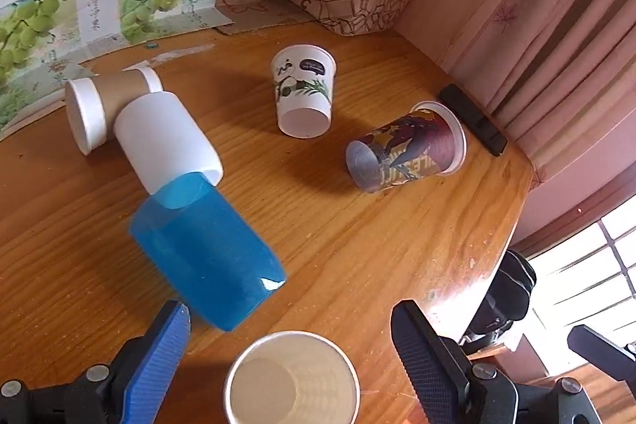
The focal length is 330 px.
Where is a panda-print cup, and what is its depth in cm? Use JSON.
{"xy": [303, 90], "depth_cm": 30.4}
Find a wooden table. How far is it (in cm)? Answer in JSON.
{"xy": [19, 290], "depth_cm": 19.4}
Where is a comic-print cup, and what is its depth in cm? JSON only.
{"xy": [410, 150], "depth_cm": 29.8}
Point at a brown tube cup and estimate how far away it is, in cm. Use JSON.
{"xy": [99, 107], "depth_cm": 22.7}
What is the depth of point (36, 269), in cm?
20.7
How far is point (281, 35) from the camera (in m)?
0.44
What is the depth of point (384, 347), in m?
0.27
